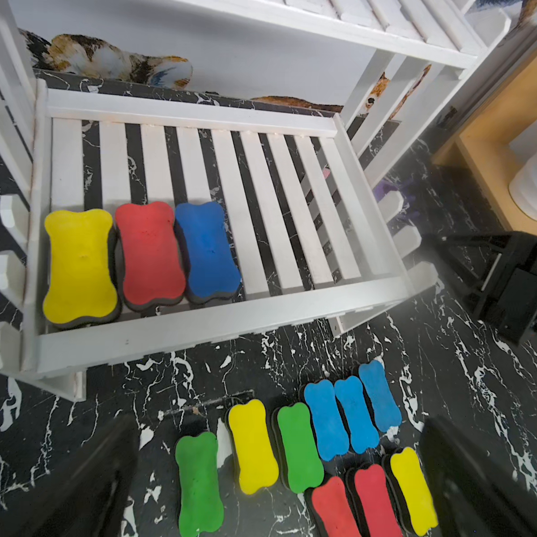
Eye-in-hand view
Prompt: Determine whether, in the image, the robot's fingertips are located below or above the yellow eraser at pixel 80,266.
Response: below

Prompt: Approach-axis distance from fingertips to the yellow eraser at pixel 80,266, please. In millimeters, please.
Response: 91 millimeters

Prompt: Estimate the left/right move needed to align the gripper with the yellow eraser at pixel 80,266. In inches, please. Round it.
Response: 5 inches left

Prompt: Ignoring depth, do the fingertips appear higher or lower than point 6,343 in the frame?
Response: lower

